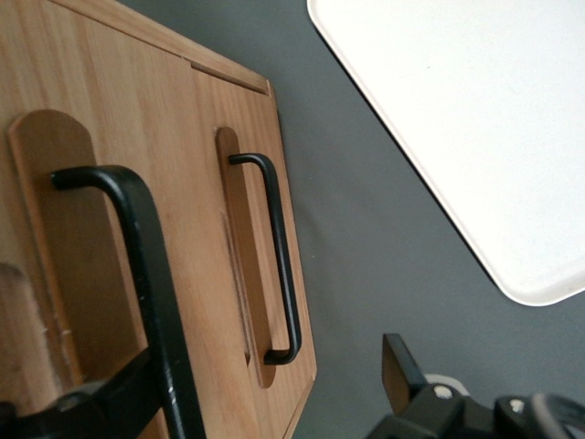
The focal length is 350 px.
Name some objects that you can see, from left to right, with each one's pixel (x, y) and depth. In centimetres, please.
wooden cabinet: [153, 101]; 18.8 cm
white tray: [485, 100]; 31.9 cm

